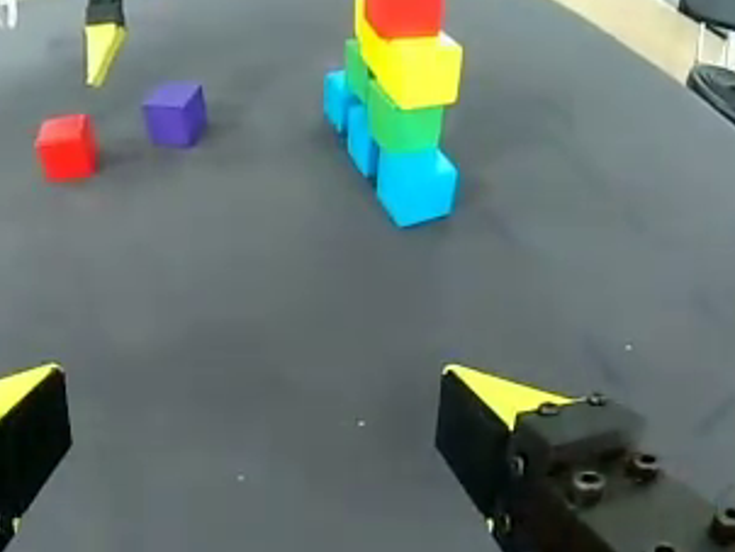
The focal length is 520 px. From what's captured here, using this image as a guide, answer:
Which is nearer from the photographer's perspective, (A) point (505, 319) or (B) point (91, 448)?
(B) point (91, 448)

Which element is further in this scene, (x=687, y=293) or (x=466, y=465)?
(x=687, y=293)

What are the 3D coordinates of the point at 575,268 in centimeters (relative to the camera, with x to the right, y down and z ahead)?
(10.6, -0.1, 24.8)

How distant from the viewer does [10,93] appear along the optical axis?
345 mm

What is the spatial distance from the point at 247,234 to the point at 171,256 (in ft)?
0.130

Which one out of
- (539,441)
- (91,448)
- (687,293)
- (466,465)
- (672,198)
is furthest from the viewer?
(672,198)

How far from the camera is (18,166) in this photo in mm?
280

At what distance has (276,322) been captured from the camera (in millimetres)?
220

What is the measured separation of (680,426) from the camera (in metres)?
0.190

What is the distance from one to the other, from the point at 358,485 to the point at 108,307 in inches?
5.42

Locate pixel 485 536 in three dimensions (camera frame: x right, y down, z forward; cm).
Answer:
(4.5, 9.3, 16.4)

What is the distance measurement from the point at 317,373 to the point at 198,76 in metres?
0.273

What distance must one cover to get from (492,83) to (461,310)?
0.217 m

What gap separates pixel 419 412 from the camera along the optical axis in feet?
0.645

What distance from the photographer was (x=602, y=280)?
0.797 ft

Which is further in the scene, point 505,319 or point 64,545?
point 505,319

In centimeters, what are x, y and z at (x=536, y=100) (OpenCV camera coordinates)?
(13.0, -12.4, 35.4)

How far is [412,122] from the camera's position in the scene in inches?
9.40

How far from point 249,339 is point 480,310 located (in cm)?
10.2

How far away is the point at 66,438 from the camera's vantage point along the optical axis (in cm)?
9.4

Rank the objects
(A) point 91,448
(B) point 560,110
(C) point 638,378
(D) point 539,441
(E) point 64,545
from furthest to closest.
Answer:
(B) point 560,110 > (C) point 638,378 > (A) point 91,448 > (E) point 64,545 > (D) point 539,441

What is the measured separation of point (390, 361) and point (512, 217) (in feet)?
0.366

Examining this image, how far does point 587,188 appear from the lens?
11.46 inches
